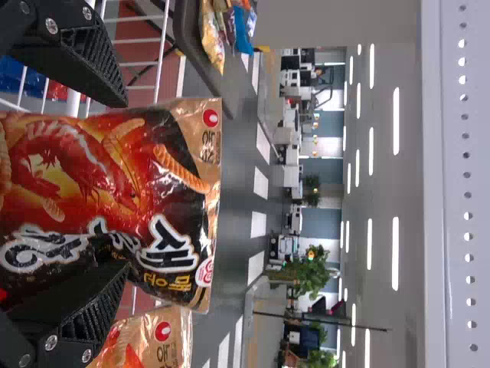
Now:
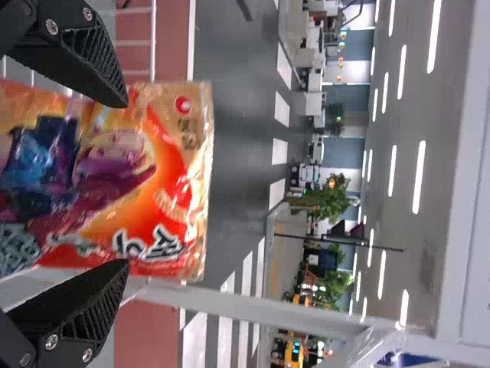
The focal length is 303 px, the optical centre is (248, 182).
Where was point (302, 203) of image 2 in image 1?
[281, 277]
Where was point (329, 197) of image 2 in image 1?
[309, 270]
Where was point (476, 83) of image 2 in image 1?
[435, 329]
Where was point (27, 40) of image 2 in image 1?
on the gripper
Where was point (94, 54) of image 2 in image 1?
on the gripper
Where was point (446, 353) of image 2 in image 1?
out of view
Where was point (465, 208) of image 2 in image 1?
out of view
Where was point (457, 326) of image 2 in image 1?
out of view
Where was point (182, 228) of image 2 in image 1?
moved
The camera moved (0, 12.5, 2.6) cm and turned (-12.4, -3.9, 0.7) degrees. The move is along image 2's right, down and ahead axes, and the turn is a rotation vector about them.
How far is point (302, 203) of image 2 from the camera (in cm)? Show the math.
In image 1: (281, 277)
Lens distortion: small
Corrected for the turn = (281, 277) rotated by (12.4, 3.9, -0.7) degrees = (301, 209)
Shift in y = 209 - 203 = 6 px, too small to triangulate
Depth by eye ≈ 686.6 cm
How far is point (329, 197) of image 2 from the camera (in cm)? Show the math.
In image 1: (309, 270)
Lens distortion: small
Corrected for the turn = (309, 270) rotated by (12.4, 3.9, -0.7) degrees = (329, 202)
Shift in y = 202 - 197 = 5 px, too small to triangulate
Depth by eye ≈ 683.1 cm
